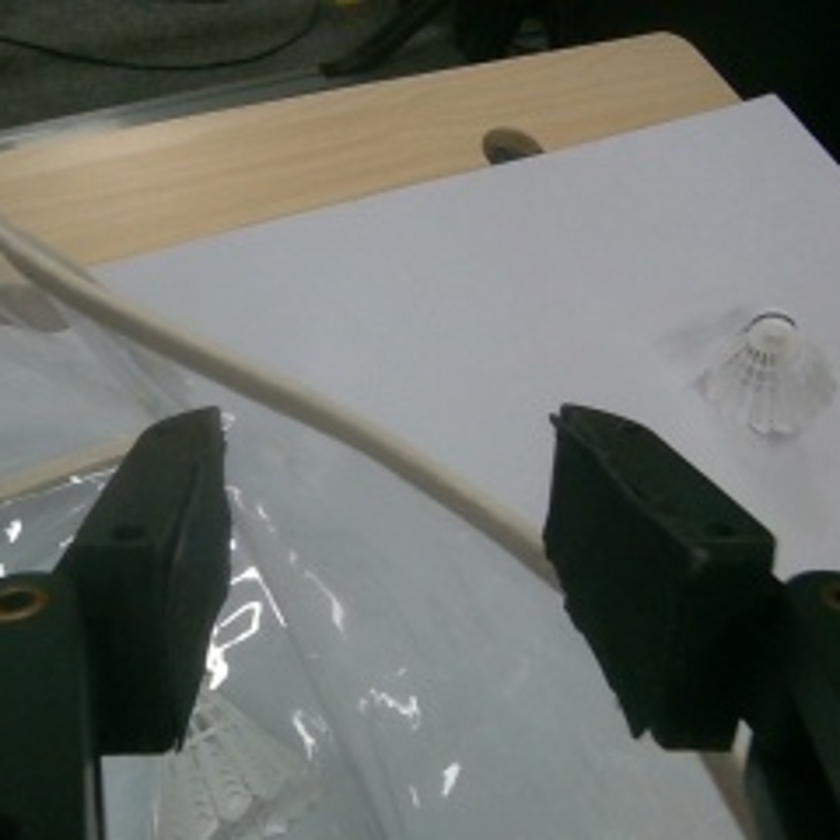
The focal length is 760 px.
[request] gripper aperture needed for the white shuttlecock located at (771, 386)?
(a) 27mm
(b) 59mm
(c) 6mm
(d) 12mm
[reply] (b) 59mm
